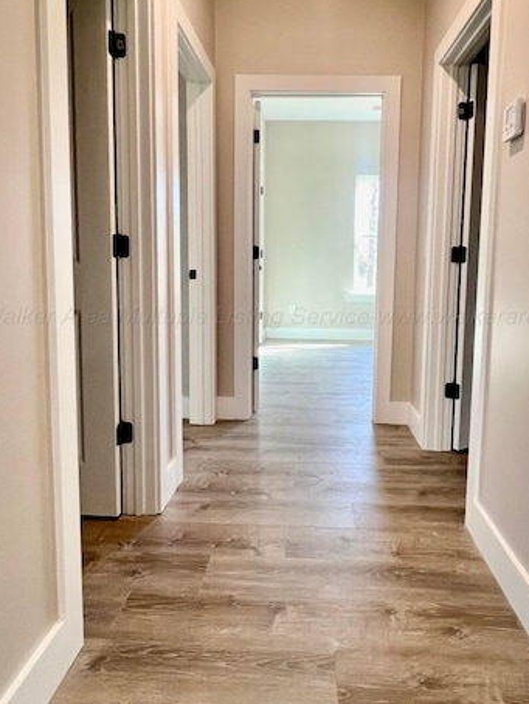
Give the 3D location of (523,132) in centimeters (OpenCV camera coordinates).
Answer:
(78, -66, 153)

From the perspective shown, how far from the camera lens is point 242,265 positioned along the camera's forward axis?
3.17m

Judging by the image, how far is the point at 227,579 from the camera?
5.69 feet

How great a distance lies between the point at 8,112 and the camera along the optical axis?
1.05 m

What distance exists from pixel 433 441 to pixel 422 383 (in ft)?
1.00

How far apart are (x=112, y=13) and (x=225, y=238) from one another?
4.78 feet

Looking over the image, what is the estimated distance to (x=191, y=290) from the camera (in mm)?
3086

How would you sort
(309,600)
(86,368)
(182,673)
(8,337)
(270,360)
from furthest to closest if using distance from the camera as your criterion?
(270,360)
(86,368)
(309,600)
(182,673)
(8,337)

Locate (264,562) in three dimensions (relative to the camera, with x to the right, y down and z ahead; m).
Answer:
(0.01, 0.68, 1.83)

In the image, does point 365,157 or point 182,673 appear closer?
point 182,673

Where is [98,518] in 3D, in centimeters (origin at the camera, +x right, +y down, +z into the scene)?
(-62, 62, 214)

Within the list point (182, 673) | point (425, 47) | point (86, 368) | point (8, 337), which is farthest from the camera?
point (425, 47)

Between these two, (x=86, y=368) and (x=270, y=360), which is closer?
(x=86, y=368)

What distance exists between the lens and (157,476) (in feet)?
7.02

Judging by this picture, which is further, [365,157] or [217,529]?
[365,157]

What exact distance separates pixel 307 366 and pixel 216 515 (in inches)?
118

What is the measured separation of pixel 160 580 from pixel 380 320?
6.50 ft

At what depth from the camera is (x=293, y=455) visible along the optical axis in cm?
279

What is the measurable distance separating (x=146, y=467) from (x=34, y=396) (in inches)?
37.8

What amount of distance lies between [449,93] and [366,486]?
1.93 meters

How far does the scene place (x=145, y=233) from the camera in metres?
1.94

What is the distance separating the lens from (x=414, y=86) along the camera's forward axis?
2913 millimetres

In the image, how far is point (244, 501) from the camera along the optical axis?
227 cm
